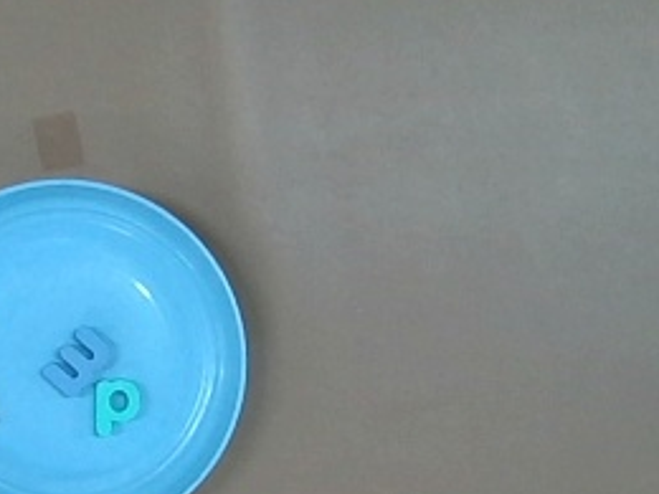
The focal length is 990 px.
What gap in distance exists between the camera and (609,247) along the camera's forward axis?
23.57 inches

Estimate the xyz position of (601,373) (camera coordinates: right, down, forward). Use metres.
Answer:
(0.157, 0.075, 0.596)

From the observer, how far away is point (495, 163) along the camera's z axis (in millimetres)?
587

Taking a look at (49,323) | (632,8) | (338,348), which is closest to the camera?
(49,323)

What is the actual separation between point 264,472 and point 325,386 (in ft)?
0.20

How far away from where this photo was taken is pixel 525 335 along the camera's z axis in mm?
588

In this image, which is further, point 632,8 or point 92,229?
point 632,8

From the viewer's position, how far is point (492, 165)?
23.11 inches

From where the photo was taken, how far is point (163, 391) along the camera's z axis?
0.54 metres

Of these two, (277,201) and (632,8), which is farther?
(632,8)

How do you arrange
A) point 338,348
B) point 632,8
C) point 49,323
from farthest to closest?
point 632,8 → point 338,348 → point 49,323

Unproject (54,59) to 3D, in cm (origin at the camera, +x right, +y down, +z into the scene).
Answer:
(-15.2, -10.3, 54.3)

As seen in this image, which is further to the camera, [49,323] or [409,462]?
[409,462]

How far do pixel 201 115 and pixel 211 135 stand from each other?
0.041ft

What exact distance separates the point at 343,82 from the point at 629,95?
0.540ft

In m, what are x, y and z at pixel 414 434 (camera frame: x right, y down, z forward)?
(0.049, 0.109, 0.573)

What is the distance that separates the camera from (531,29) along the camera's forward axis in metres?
0.59

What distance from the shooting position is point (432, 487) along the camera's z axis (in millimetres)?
574

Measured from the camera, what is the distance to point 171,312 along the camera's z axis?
544mm

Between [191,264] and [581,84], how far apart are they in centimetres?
24.4

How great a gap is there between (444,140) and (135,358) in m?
0.21

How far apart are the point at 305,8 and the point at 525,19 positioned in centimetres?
12.5

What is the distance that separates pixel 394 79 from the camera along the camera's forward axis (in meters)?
0.58
